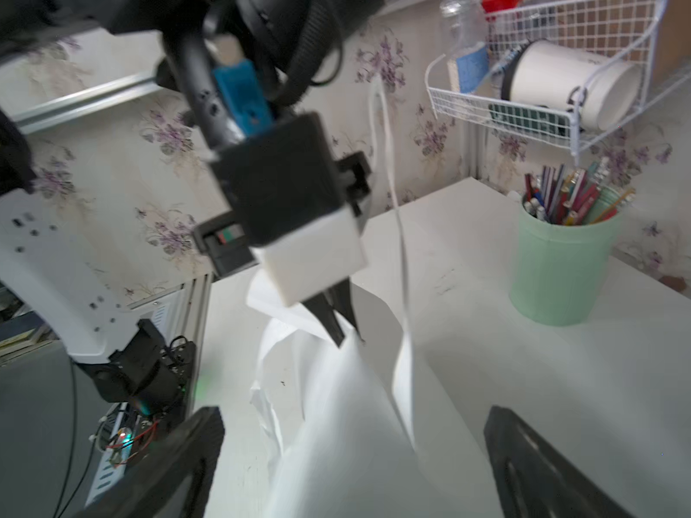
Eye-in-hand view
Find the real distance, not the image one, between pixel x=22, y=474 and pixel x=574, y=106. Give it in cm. 88.1
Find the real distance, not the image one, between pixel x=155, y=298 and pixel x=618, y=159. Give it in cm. 96.5
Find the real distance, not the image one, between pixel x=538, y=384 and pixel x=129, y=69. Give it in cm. 77.3
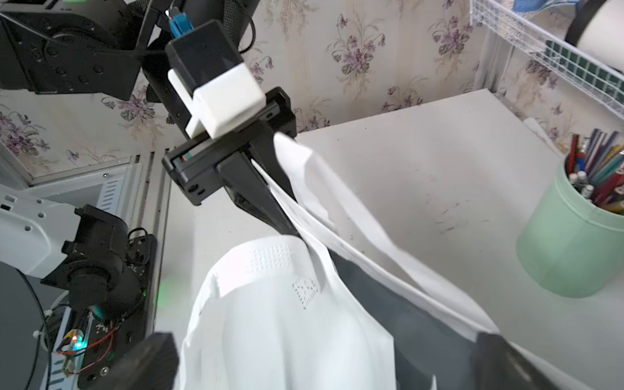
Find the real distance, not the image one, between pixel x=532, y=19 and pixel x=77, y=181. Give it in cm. 82.3
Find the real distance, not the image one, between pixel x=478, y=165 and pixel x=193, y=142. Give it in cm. 52.3
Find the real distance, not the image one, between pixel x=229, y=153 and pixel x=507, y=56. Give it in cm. 72.2
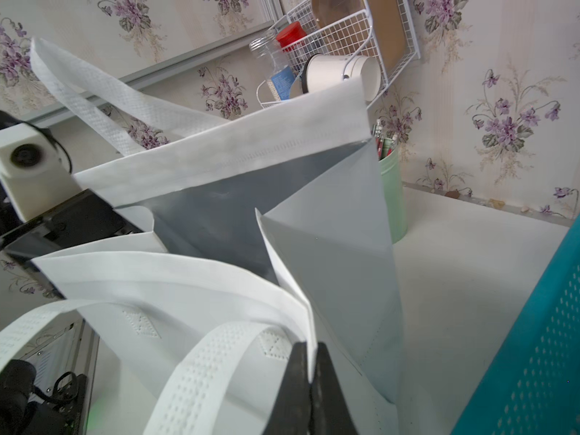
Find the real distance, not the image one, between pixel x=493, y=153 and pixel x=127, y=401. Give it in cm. 72.7
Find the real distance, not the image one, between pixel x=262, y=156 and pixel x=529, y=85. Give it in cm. 43.8
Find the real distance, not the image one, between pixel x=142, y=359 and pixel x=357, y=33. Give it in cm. 47.8
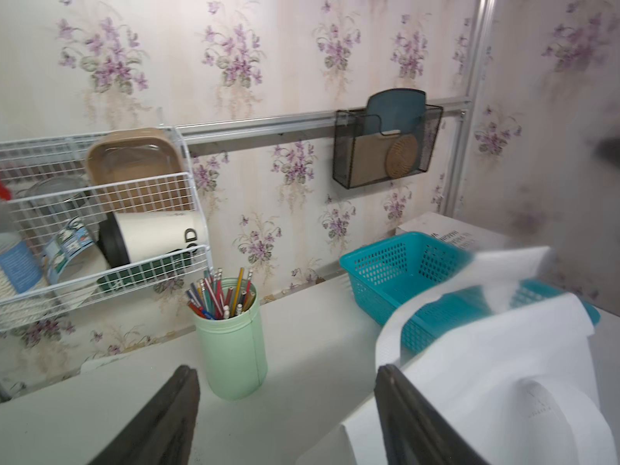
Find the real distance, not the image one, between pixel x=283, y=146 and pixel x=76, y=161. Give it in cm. 37.6
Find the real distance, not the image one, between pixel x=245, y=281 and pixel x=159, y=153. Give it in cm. 22.8
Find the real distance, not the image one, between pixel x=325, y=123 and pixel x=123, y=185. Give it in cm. 40.3
